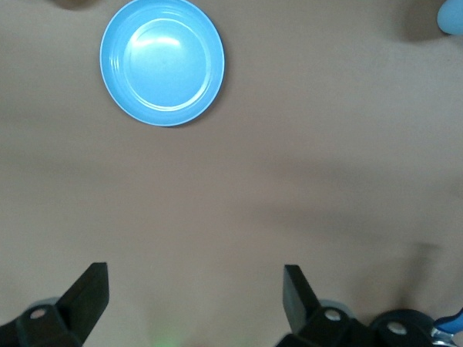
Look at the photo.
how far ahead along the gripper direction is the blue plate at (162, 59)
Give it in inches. Approximately 13.7 in.
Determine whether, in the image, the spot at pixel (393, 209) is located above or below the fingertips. The spot at pixel (393, 209) appears above the fingertips in the image.
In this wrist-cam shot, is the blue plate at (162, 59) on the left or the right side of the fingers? My answer: left.
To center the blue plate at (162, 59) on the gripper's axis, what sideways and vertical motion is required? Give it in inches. It's 3.1 in to the left and 7.5 in up in the gripper's frame.
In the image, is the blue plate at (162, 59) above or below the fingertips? In the image, the blue plate at (162, 59) is above the fingertips.
